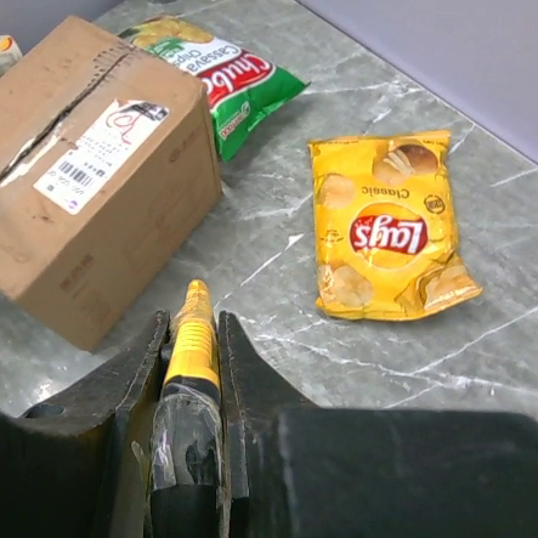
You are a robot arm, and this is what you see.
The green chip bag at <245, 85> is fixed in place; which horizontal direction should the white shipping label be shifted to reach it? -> Right
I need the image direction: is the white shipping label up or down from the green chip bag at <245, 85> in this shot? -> Down
